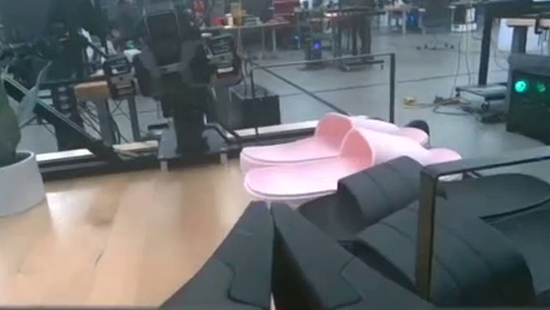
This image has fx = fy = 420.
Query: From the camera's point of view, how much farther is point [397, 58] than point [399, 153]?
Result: 12.9 feet
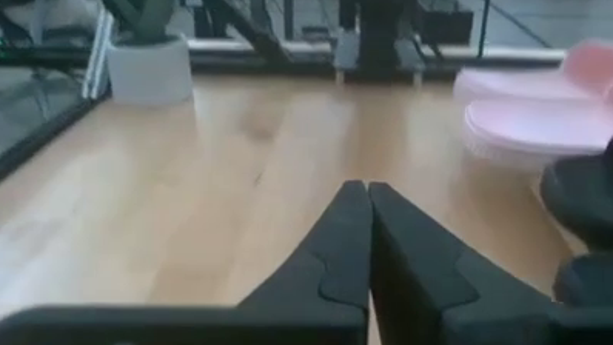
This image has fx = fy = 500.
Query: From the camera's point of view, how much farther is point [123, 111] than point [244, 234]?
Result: 0.7 feet
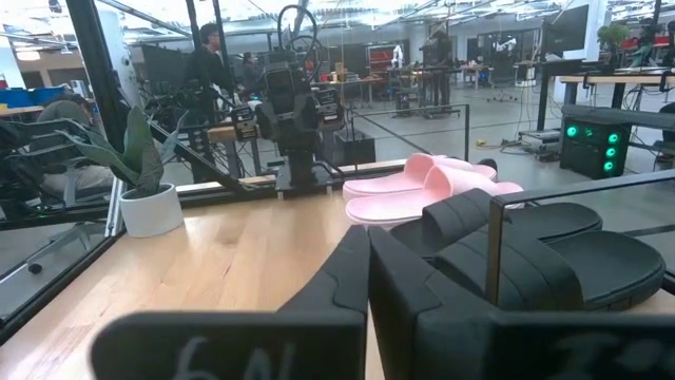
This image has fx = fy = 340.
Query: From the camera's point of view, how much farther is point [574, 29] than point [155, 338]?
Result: 9.8 feet
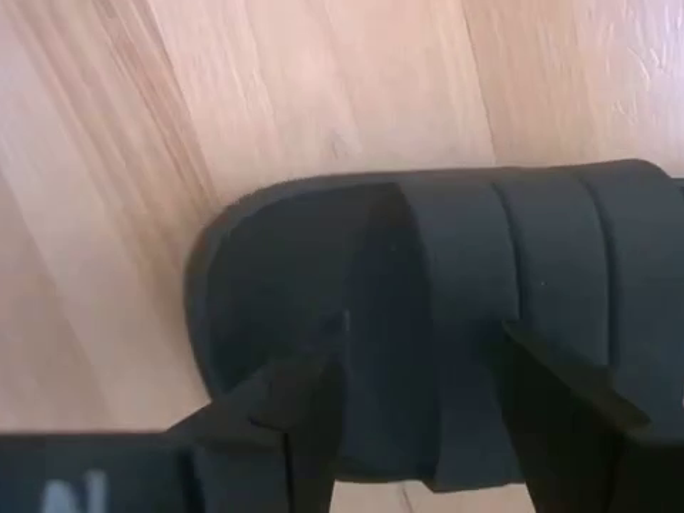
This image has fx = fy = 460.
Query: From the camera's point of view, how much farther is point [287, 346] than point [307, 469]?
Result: 0.2 feet
